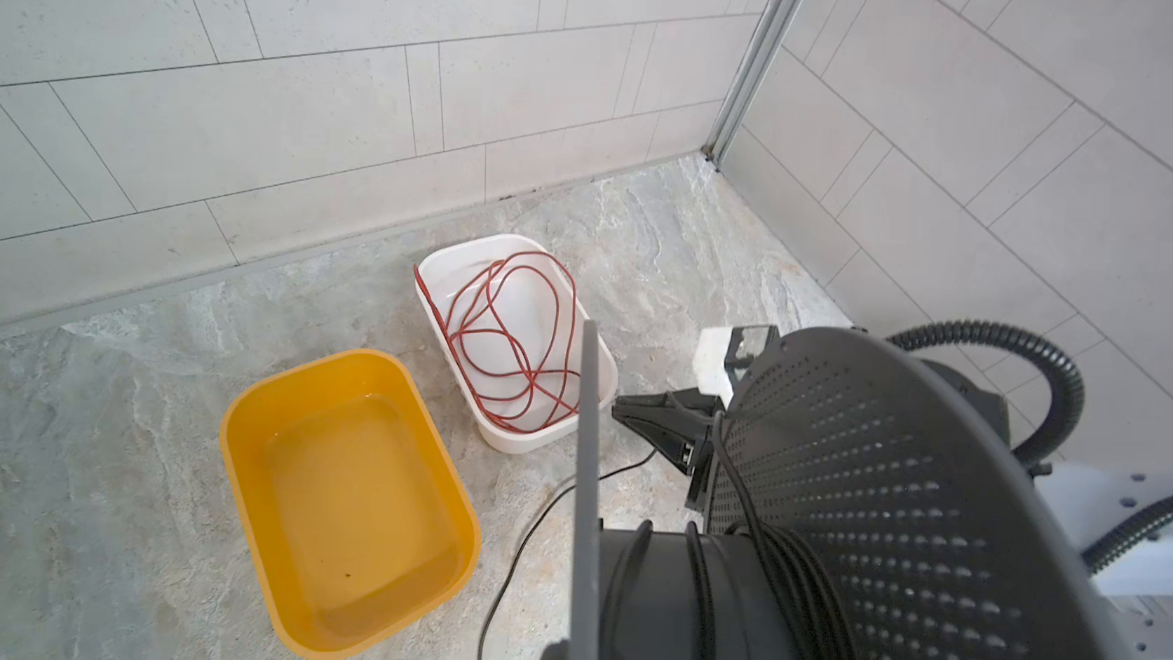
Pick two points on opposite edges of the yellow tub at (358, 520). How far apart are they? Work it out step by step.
True span ≈ 24.3 cm
Opposite edges: (291, 370), (398, 629)
Apparent span = √((398 − 291)² + (629 − 370)²) = 280 px
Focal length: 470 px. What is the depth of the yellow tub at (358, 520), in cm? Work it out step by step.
Depth = focal length × true span / apparent span = 470 × 24.3 / 280 = 40.8 cm
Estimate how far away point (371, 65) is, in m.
0.492
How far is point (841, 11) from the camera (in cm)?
64.9
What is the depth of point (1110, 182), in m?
0.505
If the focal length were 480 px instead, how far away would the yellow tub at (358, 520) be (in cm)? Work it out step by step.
Depth = focal length × true span / apparent span = 480 × 24.3 / 280 = 41.7 cm
